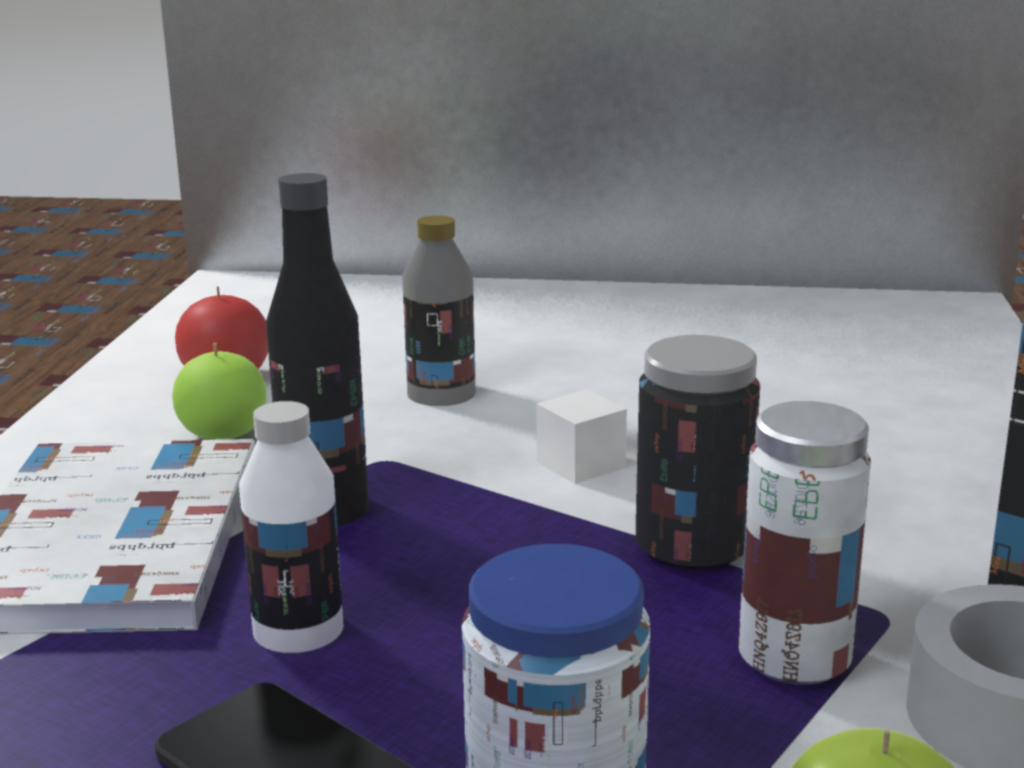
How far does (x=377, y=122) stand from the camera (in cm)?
138.9

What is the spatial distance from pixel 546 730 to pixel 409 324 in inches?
21.76

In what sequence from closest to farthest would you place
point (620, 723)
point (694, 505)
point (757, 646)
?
point (620, 723) < point (757, 646) < point (694, 505)

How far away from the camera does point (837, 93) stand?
1.32 meters

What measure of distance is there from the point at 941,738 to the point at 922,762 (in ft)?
0.44

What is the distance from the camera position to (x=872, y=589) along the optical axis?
827 millimetres

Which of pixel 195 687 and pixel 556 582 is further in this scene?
pixel 195 687

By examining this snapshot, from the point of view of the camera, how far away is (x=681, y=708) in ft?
2.35

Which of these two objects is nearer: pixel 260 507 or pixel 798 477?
pixel 798 477

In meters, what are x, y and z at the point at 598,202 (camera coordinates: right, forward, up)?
(0.088, 1.389, 0.186)

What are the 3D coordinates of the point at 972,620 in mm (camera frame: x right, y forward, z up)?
(244, 721, -126)

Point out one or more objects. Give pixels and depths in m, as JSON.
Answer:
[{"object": "book", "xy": [117, 534], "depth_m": 0.862}]

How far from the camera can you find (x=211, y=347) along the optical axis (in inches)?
43.92

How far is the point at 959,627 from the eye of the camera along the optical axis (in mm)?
716

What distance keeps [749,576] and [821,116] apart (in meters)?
0.72

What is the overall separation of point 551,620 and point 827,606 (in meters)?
0.20

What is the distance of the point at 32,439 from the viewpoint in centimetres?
105.3

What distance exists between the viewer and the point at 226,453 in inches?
38.41
